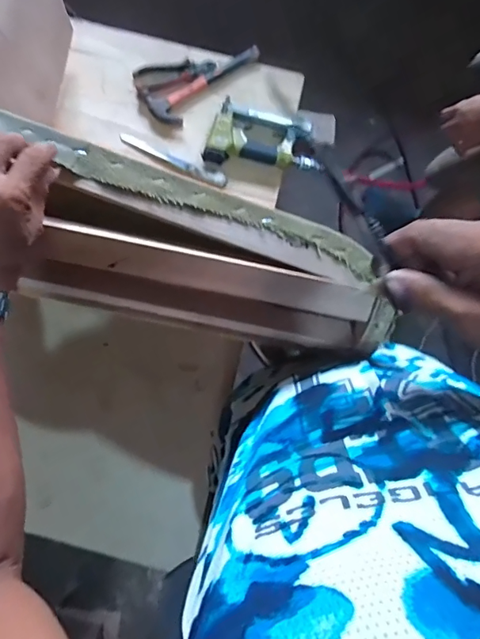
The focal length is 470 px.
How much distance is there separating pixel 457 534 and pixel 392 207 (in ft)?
4.415

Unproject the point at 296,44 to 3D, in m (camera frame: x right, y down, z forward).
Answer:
(0.244, -1.190, 1.900)

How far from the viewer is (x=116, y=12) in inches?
74.15

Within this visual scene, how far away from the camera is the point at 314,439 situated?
0.354 metres

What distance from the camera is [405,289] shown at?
326 mm

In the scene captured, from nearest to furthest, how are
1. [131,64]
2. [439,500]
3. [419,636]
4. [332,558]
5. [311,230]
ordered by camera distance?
[419,636] < [332,558] < [439,500] < [311,230] < [131,64]

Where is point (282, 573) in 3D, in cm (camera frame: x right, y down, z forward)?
(1.9, 12.1, 24.8)

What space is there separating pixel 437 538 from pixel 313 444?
4.35 inches

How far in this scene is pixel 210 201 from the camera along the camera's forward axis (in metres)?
0.427

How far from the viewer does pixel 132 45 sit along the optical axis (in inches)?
36.30

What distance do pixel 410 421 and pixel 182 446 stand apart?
1.890 ft

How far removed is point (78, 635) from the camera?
49.48 inches

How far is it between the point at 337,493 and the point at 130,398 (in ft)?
2.086

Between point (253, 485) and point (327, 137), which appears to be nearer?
point (253, 485)

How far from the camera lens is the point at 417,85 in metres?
1.466

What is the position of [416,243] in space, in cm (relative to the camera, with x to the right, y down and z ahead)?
(12.1, -5.5, 33.5)

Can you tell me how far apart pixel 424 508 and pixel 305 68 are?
2.079 meters

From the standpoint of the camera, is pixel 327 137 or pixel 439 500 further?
pixel 327 137

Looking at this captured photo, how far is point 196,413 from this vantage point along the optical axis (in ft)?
2.844

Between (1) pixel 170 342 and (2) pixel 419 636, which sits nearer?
(2) pixel 419 636

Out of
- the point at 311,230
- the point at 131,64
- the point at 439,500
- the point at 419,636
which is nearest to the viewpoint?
the point at 419,636

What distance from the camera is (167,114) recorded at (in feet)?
2.961

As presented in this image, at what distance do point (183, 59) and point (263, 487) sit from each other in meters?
0.911
